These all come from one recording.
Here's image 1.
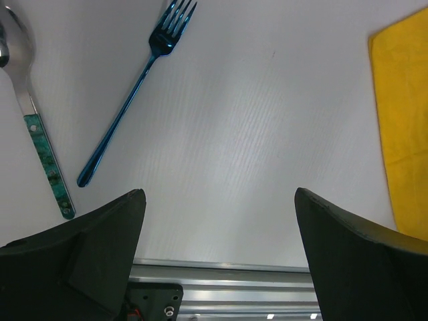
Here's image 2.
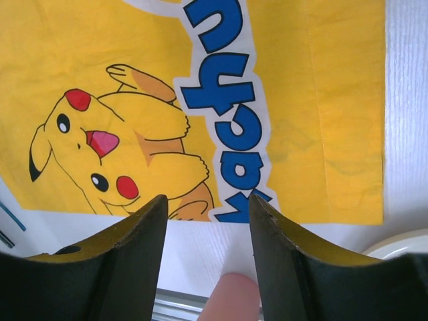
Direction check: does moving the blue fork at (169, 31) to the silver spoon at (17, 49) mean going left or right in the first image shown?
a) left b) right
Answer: a
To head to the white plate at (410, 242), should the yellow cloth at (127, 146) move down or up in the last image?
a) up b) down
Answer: b
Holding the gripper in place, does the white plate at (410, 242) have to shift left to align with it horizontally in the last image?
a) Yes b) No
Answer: a
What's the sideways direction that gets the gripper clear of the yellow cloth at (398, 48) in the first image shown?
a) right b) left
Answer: b
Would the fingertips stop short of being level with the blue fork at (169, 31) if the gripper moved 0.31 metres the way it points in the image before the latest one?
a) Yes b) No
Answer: b
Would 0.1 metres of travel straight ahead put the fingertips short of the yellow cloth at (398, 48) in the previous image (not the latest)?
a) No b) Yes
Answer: b
